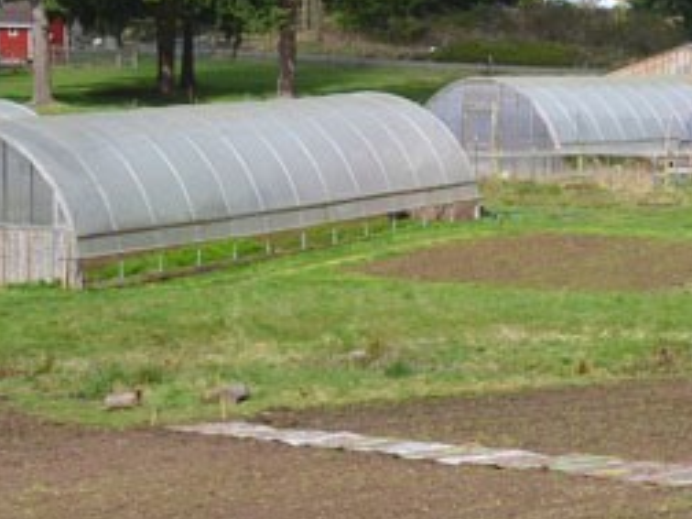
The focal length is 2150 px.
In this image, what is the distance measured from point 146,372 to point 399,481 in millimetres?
8336

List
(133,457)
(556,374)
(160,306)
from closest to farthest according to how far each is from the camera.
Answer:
1. (133,457)
2. (556,374)
3. (160,306)

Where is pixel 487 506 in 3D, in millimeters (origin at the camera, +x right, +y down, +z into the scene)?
(1115, 1950, 16874)

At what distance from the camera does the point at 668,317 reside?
30.3 metres

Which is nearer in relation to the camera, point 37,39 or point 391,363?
point 391,363

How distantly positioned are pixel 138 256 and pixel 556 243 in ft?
25.8

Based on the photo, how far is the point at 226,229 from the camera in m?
40.2

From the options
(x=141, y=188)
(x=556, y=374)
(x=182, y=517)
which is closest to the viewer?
(x=182, y=517)

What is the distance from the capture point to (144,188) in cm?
3840

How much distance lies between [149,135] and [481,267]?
23.8ft

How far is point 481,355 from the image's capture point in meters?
27.9

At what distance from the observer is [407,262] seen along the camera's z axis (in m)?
38.0

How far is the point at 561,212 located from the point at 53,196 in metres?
13.7

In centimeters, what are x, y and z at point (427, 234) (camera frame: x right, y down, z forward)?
(162, -49, 4296)

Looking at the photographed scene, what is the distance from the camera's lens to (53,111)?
70438 mm

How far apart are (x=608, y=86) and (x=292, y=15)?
16.0 m

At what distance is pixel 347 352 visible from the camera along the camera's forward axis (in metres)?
28.3

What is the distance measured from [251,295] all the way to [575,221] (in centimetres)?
1242

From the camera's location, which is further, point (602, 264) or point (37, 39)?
point (37, 39)

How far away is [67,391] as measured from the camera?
25086 millimetres

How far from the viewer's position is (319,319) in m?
31.0

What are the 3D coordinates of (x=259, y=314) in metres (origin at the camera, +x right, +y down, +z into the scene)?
(-1.25, 0.80, 31.30)

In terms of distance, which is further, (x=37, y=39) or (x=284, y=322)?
(x=37, y=39)
